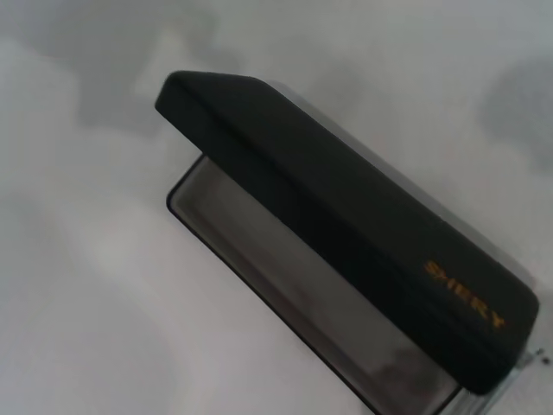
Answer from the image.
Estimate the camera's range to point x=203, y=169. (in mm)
about 286 millimeters

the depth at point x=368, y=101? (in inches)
about 10.5 inches

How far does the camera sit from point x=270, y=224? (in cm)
about 26.9 centimeters

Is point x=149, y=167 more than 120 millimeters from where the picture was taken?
yes

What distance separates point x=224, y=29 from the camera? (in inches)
about 12.0 inches

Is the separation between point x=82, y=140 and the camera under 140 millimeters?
no

